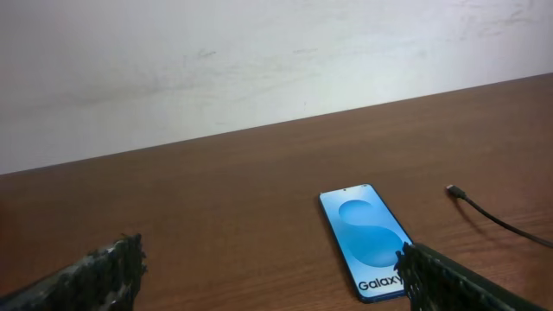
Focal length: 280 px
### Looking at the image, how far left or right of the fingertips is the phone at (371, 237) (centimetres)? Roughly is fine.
Estimate: 10 cm right.

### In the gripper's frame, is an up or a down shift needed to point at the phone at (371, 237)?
The gripper should go down.

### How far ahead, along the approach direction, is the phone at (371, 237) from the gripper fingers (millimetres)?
About 166 mm.

